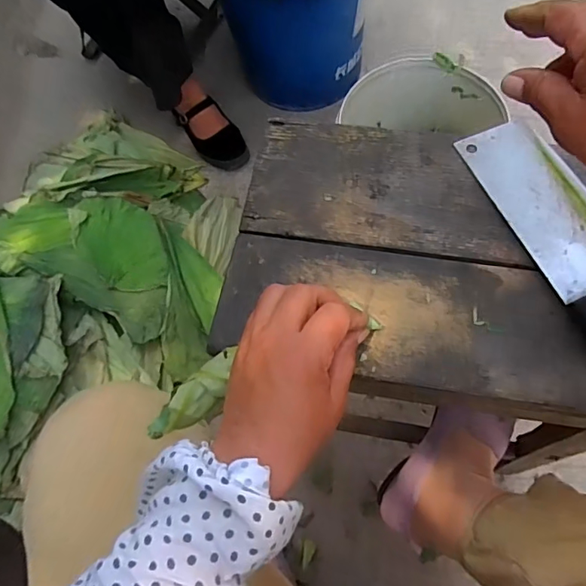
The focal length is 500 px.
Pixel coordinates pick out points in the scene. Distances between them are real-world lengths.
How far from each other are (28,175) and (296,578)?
96.5cm

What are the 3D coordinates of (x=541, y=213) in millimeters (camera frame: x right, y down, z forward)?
(221, -71, 420)

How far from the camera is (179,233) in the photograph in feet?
3.07

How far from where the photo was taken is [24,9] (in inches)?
51.29

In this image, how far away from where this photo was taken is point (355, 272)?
0.42 meters

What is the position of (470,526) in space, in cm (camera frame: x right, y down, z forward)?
(17.4, 22.4, 49.9)

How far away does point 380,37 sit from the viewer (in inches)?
46.35

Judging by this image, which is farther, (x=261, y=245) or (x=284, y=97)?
(x=284, y=97)

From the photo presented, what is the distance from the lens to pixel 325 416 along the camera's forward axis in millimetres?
341

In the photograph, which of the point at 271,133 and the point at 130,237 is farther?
the point at 130,237

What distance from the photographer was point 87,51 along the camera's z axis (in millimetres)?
1201

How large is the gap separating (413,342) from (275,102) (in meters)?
0.85

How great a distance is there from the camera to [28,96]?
120.5cm

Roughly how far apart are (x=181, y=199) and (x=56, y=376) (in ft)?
1.31

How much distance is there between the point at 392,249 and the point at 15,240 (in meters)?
0.78

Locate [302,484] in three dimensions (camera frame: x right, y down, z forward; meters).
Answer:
(0.018, 0.294, 0.818)

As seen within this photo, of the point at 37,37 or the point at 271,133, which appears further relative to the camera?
the point at 37,37

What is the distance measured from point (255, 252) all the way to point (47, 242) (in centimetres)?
64.3

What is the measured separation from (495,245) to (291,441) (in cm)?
23.9

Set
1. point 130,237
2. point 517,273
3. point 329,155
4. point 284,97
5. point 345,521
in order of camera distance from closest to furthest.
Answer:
point 517,273 < point 329,155 < point 345,521 < point 130,237 < point 284,97

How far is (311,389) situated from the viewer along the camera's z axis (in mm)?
330

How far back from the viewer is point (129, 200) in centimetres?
97.5

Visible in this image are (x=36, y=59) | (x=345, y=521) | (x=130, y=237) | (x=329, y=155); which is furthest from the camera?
(x=36, y=59)
